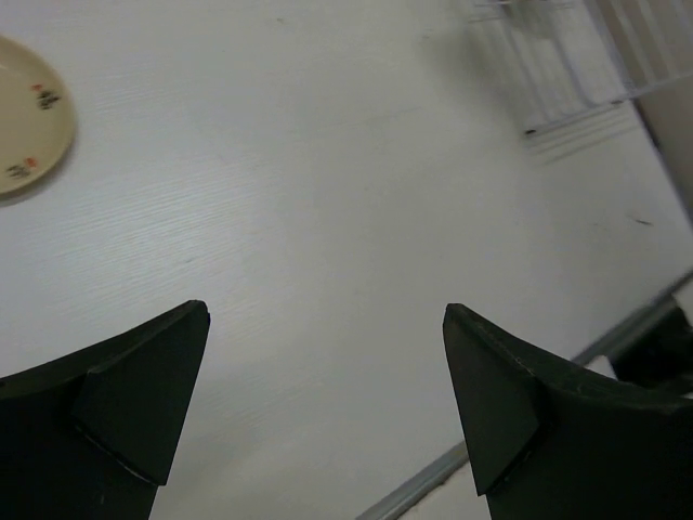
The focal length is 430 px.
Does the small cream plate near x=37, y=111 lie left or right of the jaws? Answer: left
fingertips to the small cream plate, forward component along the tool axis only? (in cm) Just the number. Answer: 25.6
